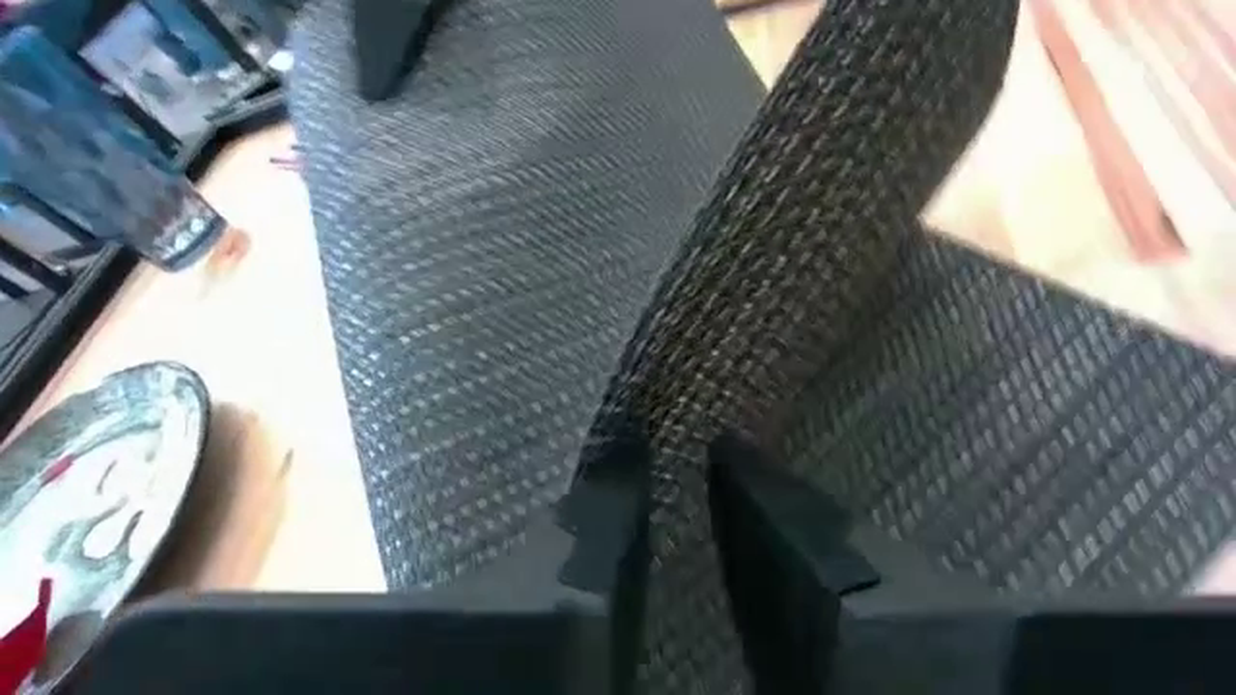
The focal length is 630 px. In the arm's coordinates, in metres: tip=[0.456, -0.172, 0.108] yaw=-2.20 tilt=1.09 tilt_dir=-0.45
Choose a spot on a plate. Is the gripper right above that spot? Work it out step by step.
Plate: at (101, 464)
Spot straight below the gripper: (681, 463)
Offset right in the image ≈ -0.354 m
Offset up in the image ≈ 0.123 m
Image right, in the arm's axes = (cos(yaw), sin(yaw)) = (cos(-2.20), sin(-2.20)) = (-0.589, -0.808)
Image up, in the arm's axes = (-sin(yaw), cos(yaw)) = (0.808, -0.589)
Move = offset right · image right + offset up · image up = -0.354 · (-0.589, -0.808) + 0.123 · (0.808, -0.589) = (0.308, 0.214) m
Target = tip + move = (0.456, -0.172) + (0.308, 0.214) = (0.764, 0.042) m
Distance to move = √(0.308² + 0.214²) = 0.375 m
Lined up (within 0.02 m)? 0.375 ≥ 0.02, so no
